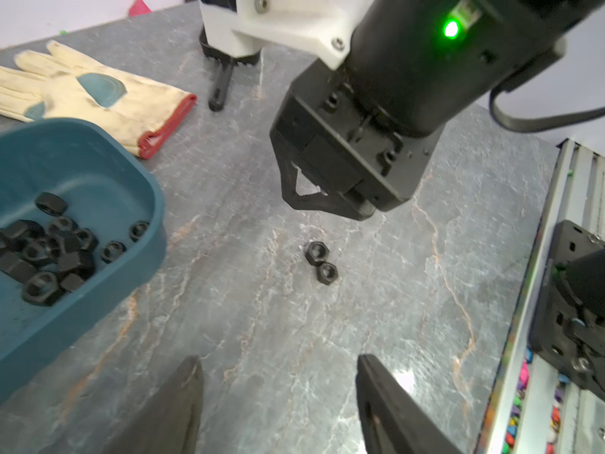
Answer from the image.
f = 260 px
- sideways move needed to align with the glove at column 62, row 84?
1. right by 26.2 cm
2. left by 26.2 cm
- 2
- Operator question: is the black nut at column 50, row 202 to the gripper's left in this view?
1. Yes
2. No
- 1
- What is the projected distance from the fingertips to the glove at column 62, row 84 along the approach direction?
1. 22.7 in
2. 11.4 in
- 2
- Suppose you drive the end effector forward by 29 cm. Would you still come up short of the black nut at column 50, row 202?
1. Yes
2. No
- 2
